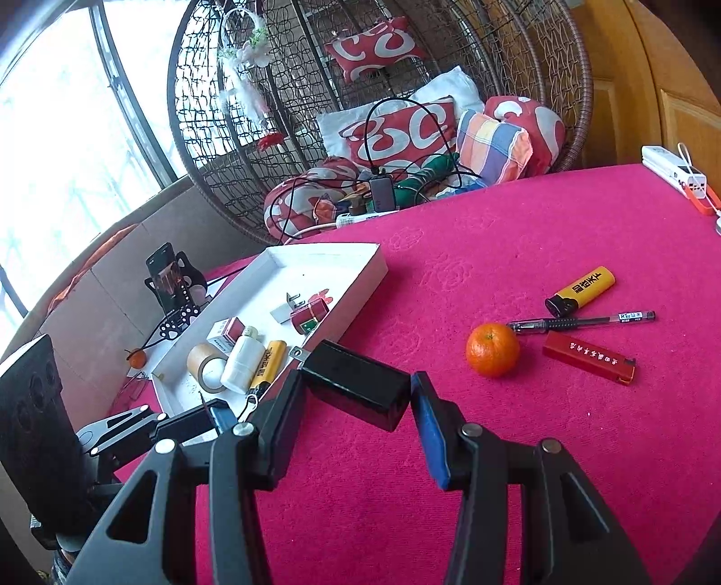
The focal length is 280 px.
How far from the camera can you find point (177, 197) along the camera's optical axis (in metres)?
0.652

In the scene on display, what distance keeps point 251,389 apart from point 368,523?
0.591 ft

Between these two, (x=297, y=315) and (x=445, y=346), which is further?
(x=297, y=315)

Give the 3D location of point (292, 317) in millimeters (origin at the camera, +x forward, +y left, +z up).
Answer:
(299, 72, -14)

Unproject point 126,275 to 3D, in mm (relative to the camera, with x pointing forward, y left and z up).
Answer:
(495, 557, 69)

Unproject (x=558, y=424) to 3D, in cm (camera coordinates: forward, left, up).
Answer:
(13.4, -13.2, -7.9)

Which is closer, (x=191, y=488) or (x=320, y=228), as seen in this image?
(x=191, y=488)

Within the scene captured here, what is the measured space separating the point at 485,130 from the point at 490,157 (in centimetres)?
8.0

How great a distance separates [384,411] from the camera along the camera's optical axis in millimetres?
97

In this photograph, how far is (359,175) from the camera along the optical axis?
74.0cm

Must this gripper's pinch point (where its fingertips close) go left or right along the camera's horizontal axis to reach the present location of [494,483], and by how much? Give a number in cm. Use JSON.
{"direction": "right", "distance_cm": 3.4}

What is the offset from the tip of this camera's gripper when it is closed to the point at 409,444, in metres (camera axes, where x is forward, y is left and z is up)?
(0.048, -0.035, -0.063)

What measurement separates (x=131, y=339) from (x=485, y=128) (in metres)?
0.910

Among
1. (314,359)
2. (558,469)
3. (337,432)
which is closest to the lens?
(558,469)

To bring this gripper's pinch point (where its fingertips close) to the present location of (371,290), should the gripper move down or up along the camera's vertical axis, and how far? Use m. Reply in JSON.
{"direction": "up", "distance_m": 0.052}

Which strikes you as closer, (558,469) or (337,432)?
(558,469)

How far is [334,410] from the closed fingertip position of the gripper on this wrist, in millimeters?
113

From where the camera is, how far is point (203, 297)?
49.1 centimetres

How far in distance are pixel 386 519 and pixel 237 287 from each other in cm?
40.9

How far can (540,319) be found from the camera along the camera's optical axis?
19.0cm

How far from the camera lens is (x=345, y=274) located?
1.224ft

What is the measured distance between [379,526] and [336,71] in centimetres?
119.5

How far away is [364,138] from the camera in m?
0.754

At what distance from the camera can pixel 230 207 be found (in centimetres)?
60.7

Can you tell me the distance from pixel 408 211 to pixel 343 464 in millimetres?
394

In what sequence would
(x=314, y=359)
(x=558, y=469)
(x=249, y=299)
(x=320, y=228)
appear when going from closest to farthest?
(x=558, y=469)
(x=314, y=359)
(x=249, y=299)
(x=320, y=228)

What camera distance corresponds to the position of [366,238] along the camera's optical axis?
0.437 metres
